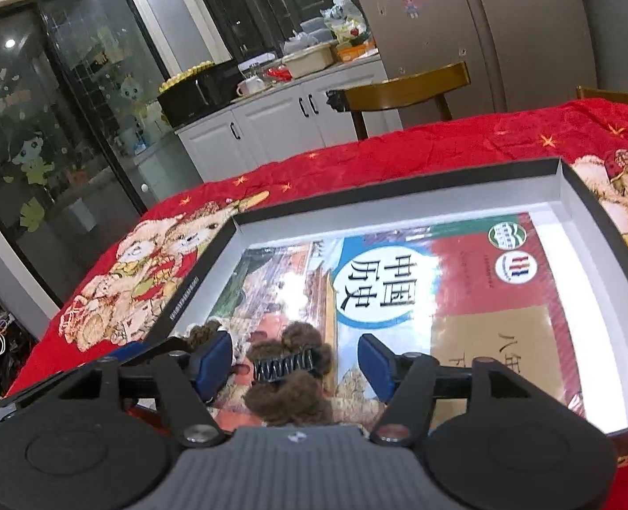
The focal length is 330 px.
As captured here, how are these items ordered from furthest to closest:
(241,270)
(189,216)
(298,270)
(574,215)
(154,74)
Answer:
(154,74) > (189,216) > (241,270) > (298,270) > (574,215)

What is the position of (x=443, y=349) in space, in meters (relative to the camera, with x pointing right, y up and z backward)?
(0.074, -0.053, -0.171)

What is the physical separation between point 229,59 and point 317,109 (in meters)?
0.91

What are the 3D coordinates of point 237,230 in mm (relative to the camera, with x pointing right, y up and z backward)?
(-81, 26, -340)

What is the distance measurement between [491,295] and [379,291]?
0.08 m

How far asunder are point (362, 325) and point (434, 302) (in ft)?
0.16

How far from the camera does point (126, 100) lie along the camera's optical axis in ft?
5.60

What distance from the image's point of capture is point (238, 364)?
212 millimetres

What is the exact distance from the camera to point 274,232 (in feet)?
1.07

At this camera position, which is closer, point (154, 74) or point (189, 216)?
point (189, 216)

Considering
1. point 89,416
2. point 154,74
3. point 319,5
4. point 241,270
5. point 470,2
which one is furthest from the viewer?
point 154,74

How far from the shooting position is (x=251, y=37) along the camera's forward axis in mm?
1883

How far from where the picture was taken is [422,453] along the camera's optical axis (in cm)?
5.0

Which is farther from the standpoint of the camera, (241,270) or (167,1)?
(167,1)

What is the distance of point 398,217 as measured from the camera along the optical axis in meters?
0.28

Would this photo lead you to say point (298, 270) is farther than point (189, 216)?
No

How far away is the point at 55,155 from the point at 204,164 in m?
1.01

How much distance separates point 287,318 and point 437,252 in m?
0.12

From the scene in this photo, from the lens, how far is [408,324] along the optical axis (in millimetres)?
195

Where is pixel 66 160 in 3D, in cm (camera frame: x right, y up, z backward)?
(-131.4, 51.2, -133.8)

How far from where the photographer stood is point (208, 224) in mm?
456

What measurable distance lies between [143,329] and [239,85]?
1883 millimetres

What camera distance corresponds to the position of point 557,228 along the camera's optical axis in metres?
0.20
